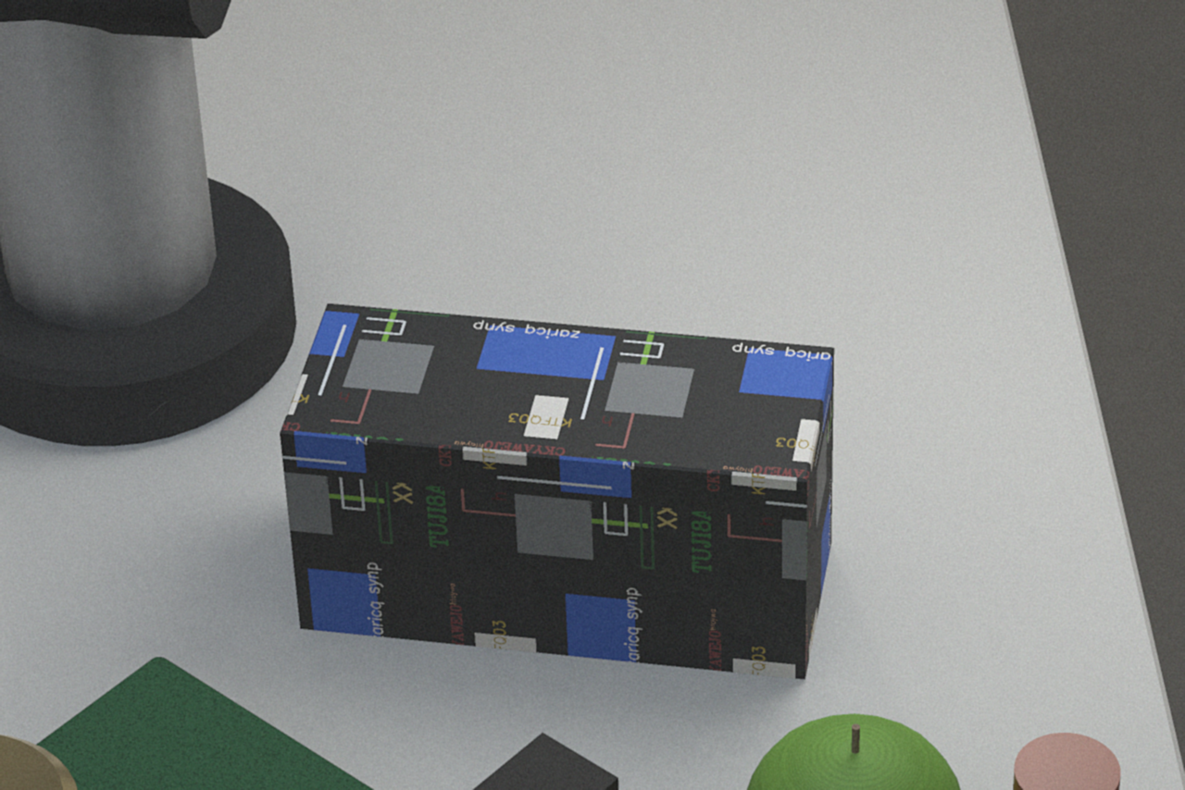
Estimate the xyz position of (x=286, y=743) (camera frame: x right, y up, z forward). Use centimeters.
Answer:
(-9.7, -11.0, 122.4)

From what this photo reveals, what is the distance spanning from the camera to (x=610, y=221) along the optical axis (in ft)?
4.848

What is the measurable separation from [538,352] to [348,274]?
19.7cm

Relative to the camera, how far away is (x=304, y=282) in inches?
57.23

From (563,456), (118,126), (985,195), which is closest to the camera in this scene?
(563,456)

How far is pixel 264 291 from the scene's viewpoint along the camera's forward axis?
139.3 cm

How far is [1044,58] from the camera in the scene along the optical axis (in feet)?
9.250

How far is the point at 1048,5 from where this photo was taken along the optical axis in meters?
2.873

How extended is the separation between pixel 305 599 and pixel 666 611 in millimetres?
123

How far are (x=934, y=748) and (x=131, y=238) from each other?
0.359 meters

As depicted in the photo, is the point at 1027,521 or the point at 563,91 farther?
the point at 563,91

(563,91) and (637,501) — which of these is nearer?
(637,501)

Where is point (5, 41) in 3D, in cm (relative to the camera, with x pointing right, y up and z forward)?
(-19.9, 12.0, 130.6)

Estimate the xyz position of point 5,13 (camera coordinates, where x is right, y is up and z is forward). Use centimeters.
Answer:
(-19.6, 12.8, 129.0)

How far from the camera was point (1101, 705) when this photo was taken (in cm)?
126.7

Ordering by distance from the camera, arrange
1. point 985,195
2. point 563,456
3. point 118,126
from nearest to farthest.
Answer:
1. point 563,456
2. point 118,126
3. point 985,195

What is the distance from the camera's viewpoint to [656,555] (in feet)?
4.118

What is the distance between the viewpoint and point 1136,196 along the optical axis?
268.7 cm

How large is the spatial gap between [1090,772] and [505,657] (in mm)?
265

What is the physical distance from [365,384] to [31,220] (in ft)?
0.529

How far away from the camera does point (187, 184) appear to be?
1364 mm

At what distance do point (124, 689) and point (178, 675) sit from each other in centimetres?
1.8
